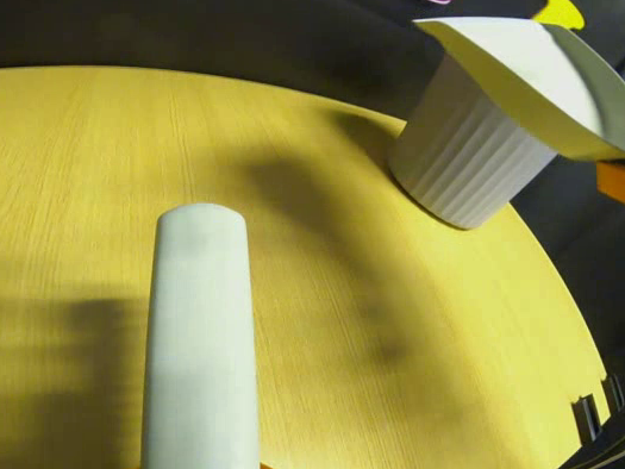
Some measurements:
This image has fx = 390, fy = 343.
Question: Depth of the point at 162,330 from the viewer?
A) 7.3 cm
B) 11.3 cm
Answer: B) 11.3 cm

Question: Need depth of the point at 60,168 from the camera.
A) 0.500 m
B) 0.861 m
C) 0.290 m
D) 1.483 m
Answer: C) 0.290 m

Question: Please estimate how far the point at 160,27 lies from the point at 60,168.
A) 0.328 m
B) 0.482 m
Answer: A) 0.328 m

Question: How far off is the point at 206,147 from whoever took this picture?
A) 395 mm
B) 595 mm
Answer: A) 395 mm

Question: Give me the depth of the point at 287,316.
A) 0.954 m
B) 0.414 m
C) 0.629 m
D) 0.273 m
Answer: D) 0.273 m

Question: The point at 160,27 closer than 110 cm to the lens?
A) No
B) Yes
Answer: B) Yes

